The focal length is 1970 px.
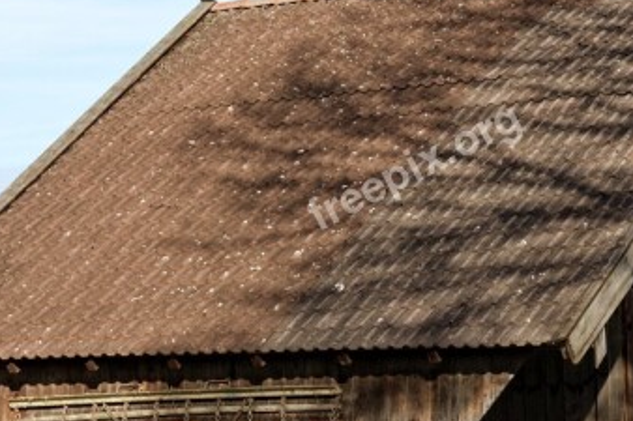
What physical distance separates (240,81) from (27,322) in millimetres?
5593

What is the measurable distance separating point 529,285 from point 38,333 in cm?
646

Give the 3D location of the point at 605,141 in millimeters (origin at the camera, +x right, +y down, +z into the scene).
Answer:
(3320, -798, 22501)

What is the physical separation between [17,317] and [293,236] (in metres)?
3.53

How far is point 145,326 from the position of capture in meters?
23.0

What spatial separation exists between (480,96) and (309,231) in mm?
2909

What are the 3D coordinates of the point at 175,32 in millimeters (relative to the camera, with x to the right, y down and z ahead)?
(-2122, -2679, 29963)

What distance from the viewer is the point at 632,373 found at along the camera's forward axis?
22.6m

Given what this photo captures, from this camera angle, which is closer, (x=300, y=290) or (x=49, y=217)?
(x=300, y=290)

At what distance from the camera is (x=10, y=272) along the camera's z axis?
2553 cm

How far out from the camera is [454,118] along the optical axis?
24.6 m

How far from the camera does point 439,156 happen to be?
945 inches

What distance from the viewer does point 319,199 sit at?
24298 mm

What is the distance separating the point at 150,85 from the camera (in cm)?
2907

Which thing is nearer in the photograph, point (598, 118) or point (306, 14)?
point (598, 118)

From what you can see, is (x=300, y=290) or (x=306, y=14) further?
(x=306, y=14)

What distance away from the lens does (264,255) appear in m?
23.6

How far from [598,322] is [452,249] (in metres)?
2.85

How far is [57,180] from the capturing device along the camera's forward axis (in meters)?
27.5

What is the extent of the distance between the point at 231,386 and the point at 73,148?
679 centimetres

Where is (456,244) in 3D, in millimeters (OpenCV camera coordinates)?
(1557, 376, 21989)
